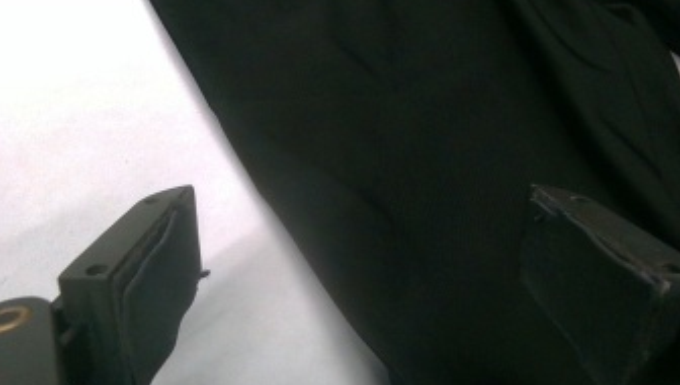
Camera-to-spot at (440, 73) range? 17.5 cm.
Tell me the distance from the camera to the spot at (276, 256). 12.9 cm.
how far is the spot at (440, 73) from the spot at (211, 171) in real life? 9.8 cm.
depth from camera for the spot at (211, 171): 13.5 cm.
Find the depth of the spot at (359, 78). 16.4 cm.
